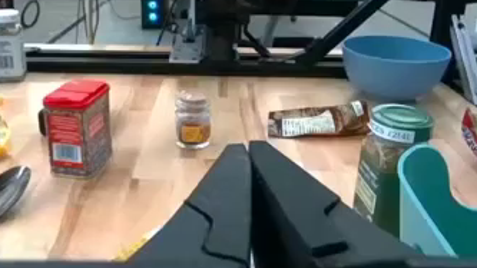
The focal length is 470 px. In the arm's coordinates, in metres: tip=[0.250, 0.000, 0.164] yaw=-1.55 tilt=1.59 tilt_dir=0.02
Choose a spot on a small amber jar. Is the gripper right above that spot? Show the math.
Small amber jar: at (191, 121)
Going straight down, the gripper lands: below the image
Offset right in the image ≈ -0.024 m
Offset up in the image ≈ 0.374 m
Image right, in the arm's axes = (cos(yaw), sin(yaw)) = (cos(-1.55), sin(-1.55)) = (0.021, -1.000)
Image up, in the arm's axes = (-sin(yaw), cos(yaw)) = (1.000, 0.021)
Move = offset right × image right + offset up × image up = -0.024 × (0.021, -1.000) + 0.374 × (1.000, 0.021) = (0.373, 0.032) m
Target = tip + move = (0.250, 0.000) + (0.373, 0.032) = (0.623, 0.032) m
Distance to move = √(0.373² + 0.032²) = 0.374 m
Lined up (within 0.02 m)? 0.374 ≥ 0.02, so no
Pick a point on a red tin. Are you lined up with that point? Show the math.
Red tin: at (76, 128)
Going straight down, the gripper lands: below the image
Offset right in the image ≈ -0.132 m
Offset up in the image ≈ 0.306 m
Image right, in the arm's axes = (cos(yaw), sin(yaw)) = (cos(-1.55), sin(-1.55)) = (0.021, -1.000)
Image up, in the arm's axes = (-sin(yaw), cos(yaw)) = (1.000, 0.021)
Move = offset right × image right + offset up × image up = -0.132 × (0.021, -1.000) + 0.306 × (1.000, 0.021) = (0.303, 0.138) m
Target = tip + move = (0.250, 0.000) + (0.303, 0.138) = (0.553, 0.138) m
Distance to move = √(0.303² + 0.138²) = 0.333 m
Lined up (within 0.02 m)? 0.333 ≥ 0.02, so no
